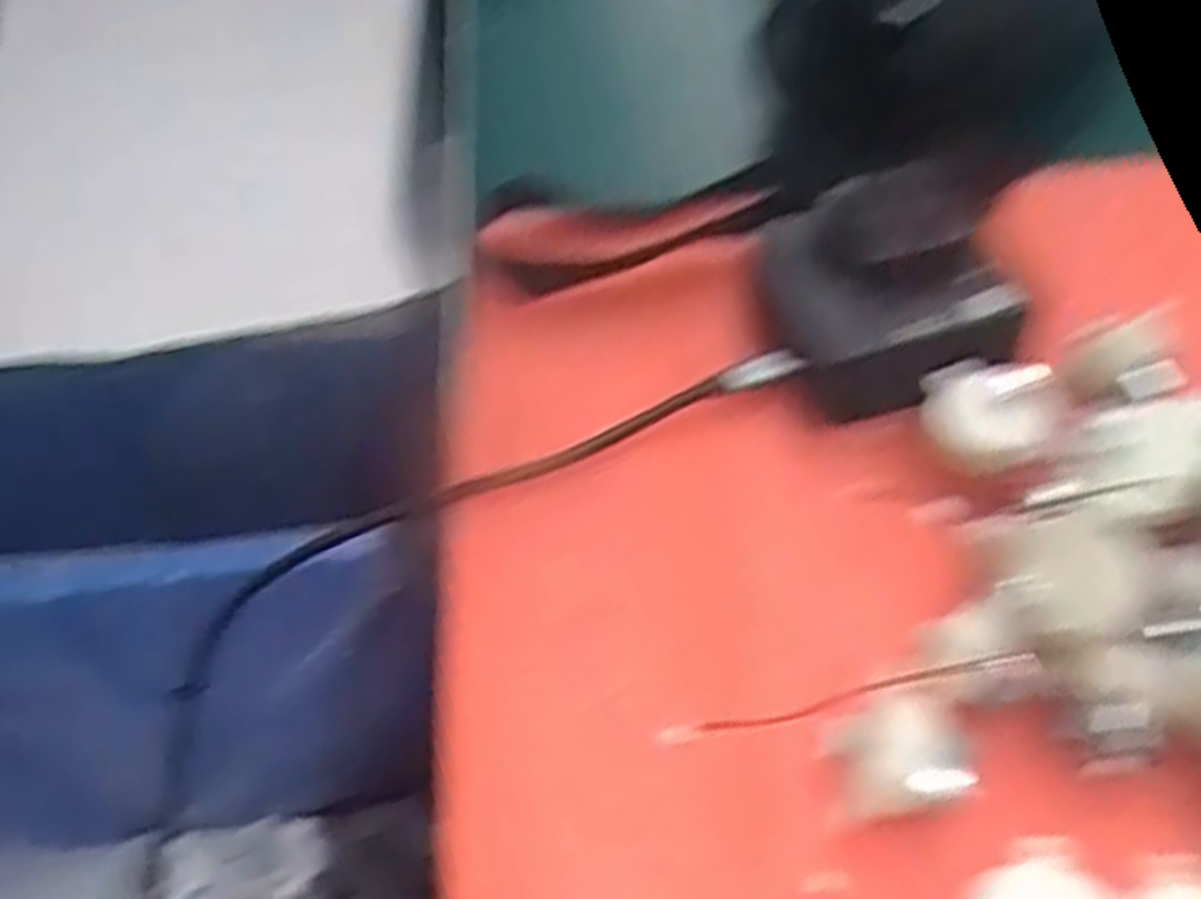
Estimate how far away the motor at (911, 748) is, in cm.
29.4
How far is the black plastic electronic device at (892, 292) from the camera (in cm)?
39.9
